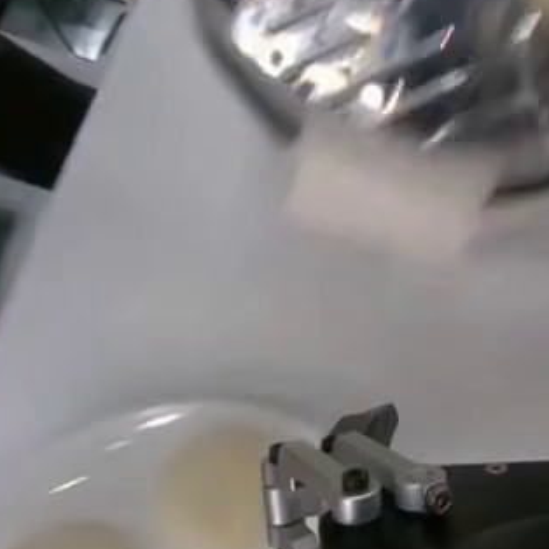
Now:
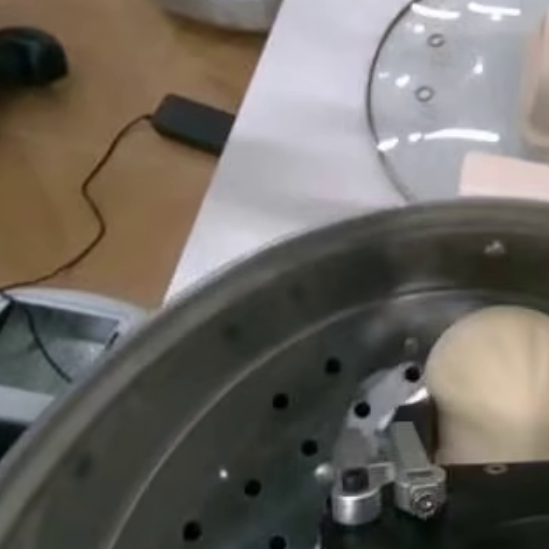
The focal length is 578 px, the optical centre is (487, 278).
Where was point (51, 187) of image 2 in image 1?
out of view
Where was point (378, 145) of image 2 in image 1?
out of view
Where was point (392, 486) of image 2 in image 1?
on the gripper
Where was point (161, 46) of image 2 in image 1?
out of view
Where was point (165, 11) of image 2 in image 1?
out of view
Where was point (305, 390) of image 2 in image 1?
out of view
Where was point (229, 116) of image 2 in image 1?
out of view
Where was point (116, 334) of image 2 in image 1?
[124, 21]
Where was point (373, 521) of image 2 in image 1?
on the gripper
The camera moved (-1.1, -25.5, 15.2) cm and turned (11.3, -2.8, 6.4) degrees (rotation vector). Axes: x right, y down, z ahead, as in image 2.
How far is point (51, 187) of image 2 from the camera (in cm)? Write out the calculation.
Same point in image 1: out of view, so can't triangulate
Depth ≈ 117.2 cm
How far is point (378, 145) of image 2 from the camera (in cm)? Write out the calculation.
Same point in image 1: out of view, so can't triangulate
Depth ≈ 44.9 cm
